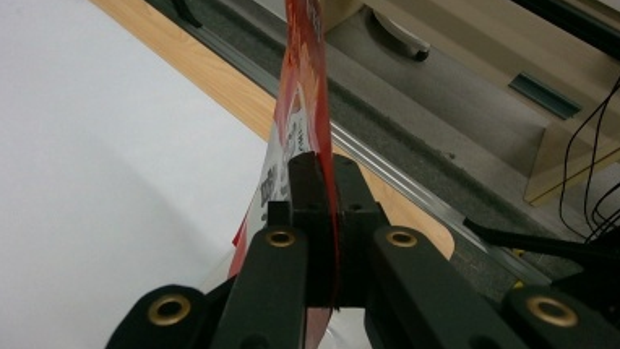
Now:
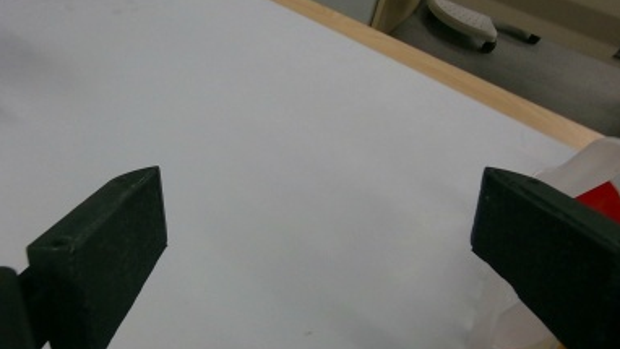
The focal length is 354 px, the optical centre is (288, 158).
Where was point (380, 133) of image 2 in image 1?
[157, 180]
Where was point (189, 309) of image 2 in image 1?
out of view
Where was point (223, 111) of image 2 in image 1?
[6, 148]
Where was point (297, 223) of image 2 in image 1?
[28, 269]
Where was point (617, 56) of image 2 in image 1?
[511, 85]
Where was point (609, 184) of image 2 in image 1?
hidden
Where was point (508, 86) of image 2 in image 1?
[431, 98]
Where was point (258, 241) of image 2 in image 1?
out of view
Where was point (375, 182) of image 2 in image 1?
[127, 230]
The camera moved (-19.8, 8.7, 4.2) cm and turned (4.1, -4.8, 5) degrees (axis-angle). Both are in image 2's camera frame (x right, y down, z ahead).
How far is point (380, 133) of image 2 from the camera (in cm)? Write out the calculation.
Same point in image 1: (157, 180)
Lens distortion: small
Corrected for the turn = (157, 180) rotated by (-4.1, 4.8, -5) degrees = (192, 215)
Shift in x = 192 - 380 = -188 px
Pixels from centre = 192 - 288 = -96 px
Depth = (focal length * move right - pixels from centre * move ahead) / shift = (354 * (-19.8) - (-96) * 4.2) / (-188) = (-7009.2 - (-403.2)) / (-188) = -6606 / (-188) = 35.1 cm
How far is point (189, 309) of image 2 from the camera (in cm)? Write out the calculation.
Same point in image 1: out of view, so can't triangulate
Depth ≈ 22.0 cm
